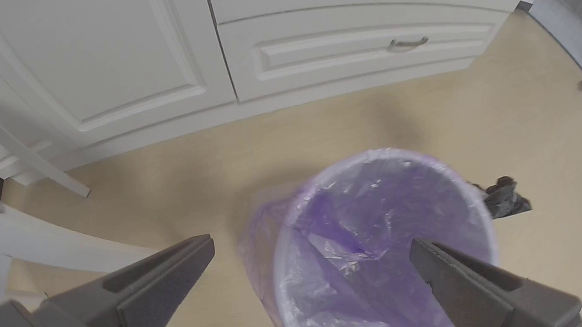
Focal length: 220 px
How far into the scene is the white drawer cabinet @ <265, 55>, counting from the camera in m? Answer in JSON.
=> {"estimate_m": 0.374}
